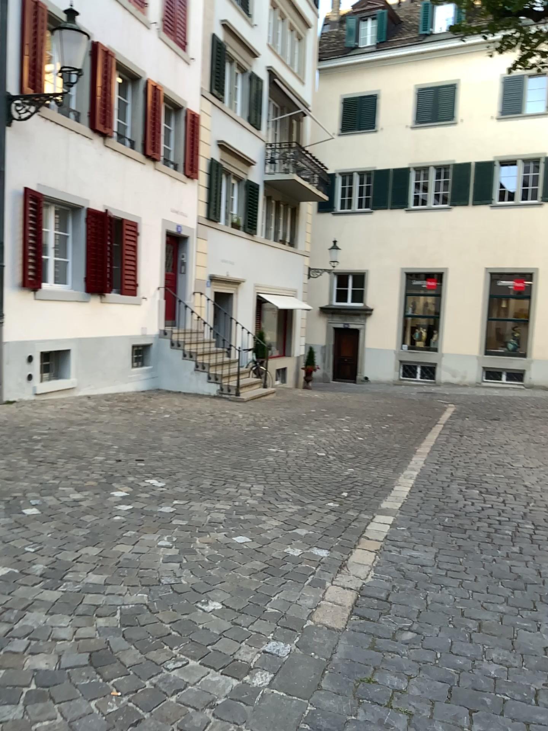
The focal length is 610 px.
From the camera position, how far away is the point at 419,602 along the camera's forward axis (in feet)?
9.34

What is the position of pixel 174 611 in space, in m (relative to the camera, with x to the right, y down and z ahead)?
(-0.41, 1.06, 2.56)

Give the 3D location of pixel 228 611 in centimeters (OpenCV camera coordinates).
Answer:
(-19, 108, 261)

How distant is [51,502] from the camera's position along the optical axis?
12.7 ft

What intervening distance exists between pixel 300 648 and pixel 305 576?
0.66 m

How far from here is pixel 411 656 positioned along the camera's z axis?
2373mm

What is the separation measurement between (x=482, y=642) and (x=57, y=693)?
1636 mm

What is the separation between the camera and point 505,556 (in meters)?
3.42

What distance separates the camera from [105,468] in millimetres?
4848

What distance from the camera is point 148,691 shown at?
205 cm

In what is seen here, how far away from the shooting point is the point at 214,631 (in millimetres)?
2439

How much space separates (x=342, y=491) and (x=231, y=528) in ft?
4.19

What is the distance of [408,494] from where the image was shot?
4.67 meters

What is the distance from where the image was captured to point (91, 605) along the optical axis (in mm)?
2566

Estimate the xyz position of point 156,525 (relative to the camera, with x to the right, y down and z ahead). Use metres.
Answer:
(-0.69, 0.99, 3.62)
